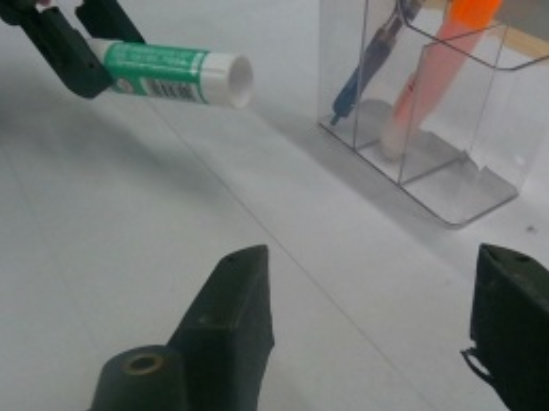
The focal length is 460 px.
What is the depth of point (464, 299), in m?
0.210
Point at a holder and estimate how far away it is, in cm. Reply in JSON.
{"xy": [456, 158], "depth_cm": 21.6}
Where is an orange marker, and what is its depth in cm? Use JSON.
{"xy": [409, 105], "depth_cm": 22.5}
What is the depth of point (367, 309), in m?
0.203
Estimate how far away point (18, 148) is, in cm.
27.3
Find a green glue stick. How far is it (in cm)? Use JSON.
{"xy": [190, 75], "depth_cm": 22.0}
